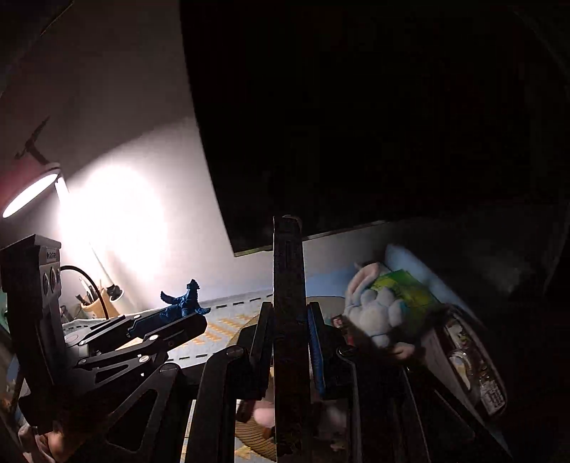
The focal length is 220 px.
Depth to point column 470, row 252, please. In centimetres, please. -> 46.2 cm.
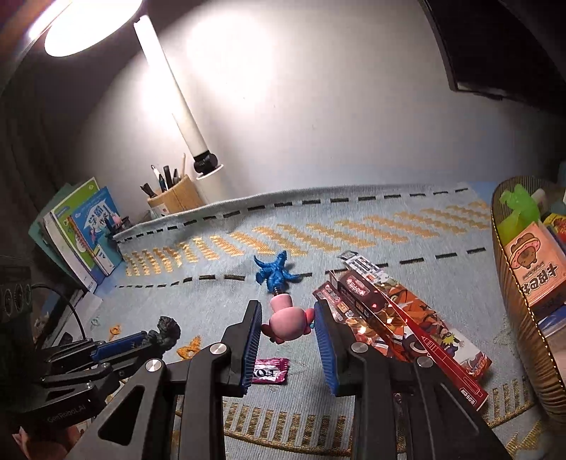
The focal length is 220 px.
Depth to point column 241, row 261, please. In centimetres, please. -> 26.3 cm.
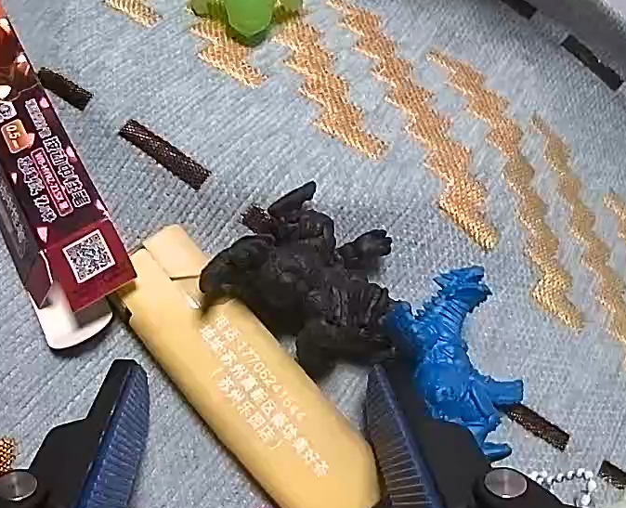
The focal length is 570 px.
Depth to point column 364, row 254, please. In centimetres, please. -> 13.3 cm.
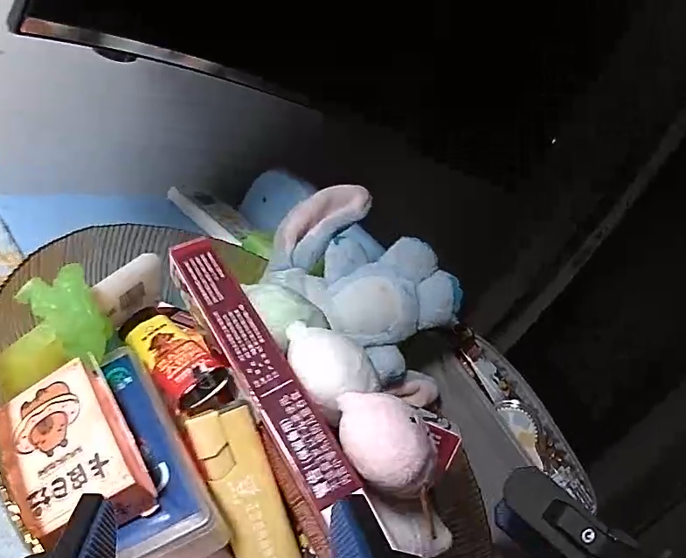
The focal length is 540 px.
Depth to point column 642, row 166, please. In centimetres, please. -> 131.6 cm.
